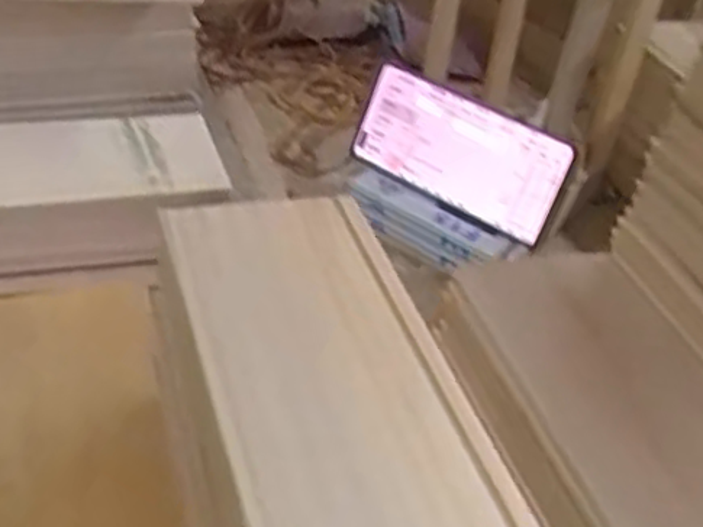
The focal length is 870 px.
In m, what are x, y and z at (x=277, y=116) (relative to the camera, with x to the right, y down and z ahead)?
(-0.065, -0.129, 0.769)

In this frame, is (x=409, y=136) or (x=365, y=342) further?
(x=409, y=136)

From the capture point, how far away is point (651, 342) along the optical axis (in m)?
0.413

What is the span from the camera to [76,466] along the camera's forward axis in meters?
0.431

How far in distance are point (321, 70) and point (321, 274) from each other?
48.3 cm

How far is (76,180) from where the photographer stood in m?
0.576

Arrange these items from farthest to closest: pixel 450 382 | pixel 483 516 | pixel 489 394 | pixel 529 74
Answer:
pixel 529 74, pixel 489 394, pixel 450 382, pixel 483 516

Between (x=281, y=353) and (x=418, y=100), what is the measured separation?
1.083ft

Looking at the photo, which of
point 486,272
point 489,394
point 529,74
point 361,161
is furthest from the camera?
point 529,74

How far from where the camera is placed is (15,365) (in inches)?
19.46

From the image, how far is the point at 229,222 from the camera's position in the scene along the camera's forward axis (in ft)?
1.343

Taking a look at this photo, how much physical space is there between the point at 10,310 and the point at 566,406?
0.329 m

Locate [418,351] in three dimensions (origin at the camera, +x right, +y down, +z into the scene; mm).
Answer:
(27, 36, 354)

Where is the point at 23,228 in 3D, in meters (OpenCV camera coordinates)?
(-0.205, -0.022, 0.555)

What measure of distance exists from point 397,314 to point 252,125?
423 mm

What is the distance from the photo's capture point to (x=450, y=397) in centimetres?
33.5

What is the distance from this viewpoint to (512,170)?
23.65 inches

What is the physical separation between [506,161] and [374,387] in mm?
313

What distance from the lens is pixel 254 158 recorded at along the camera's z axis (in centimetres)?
71.9

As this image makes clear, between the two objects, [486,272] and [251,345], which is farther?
[486,272]

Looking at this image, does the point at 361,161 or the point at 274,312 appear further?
the point at 361,161

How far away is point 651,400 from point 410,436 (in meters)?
0.133

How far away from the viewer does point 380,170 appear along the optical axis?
65.6cm
